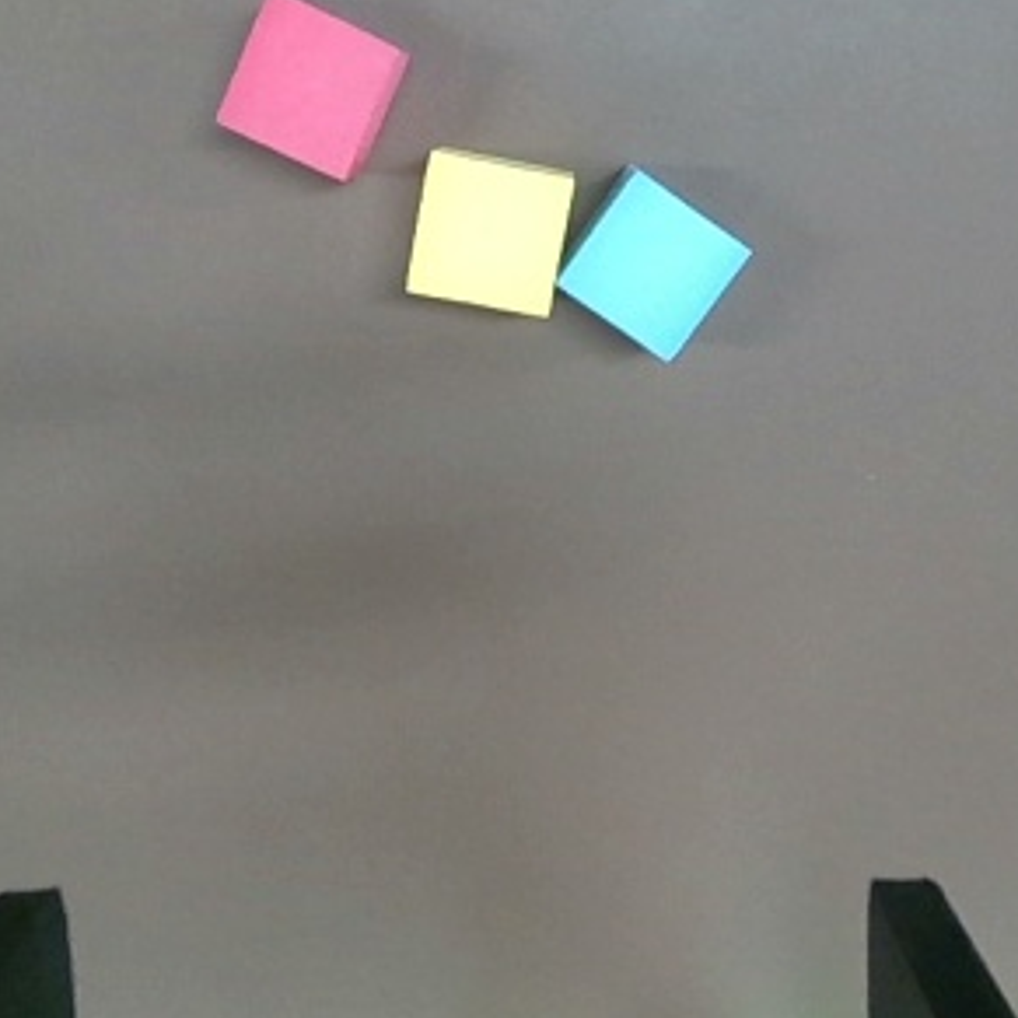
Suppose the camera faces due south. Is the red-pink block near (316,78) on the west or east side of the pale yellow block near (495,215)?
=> East.
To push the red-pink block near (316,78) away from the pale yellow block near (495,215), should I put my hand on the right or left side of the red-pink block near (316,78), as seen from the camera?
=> Right.
